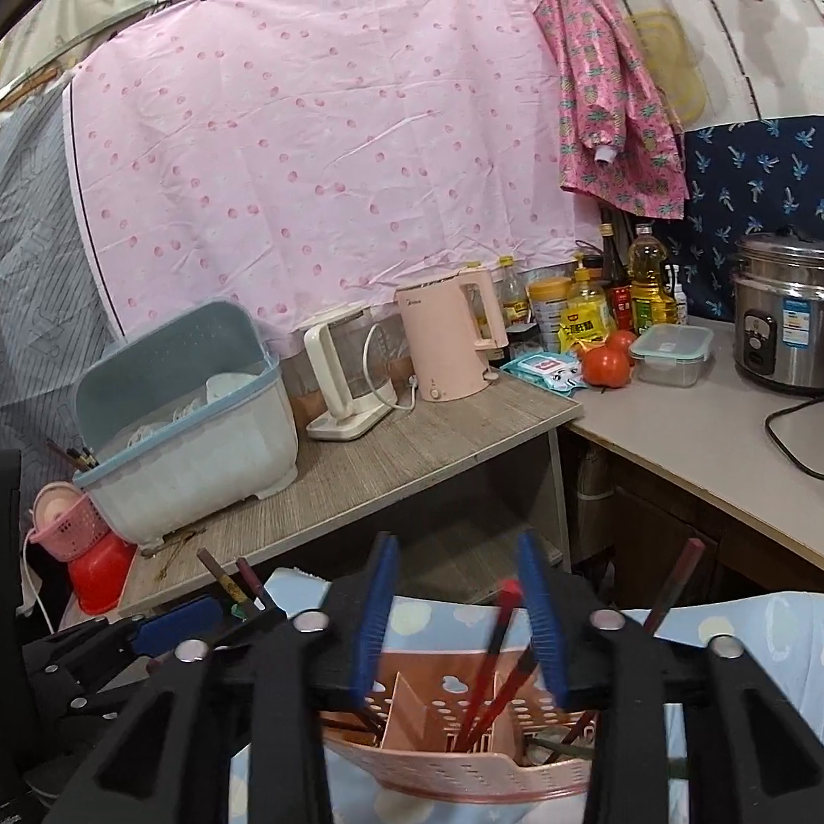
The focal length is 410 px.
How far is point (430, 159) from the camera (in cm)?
74.0
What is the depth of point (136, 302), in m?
0.588
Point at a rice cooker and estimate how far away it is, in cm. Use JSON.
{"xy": [788, 314], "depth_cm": 46.0}
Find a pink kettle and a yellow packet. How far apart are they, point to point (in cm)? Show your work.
Pink kettle: at (449, 343), depth ≈ 72.3 cm
Yellow packet: at (577, 323), depth ≈ 80.0 cm
Gap across the image ≈ 27.3 cm
Depth gap = 80.0 − 72.3 = 7.7 cm
Total distance = √(gap across the image² + depth gap²) = √(27.3² + 7.7²) = 28.4 cm
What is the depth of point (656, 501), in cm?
69.0
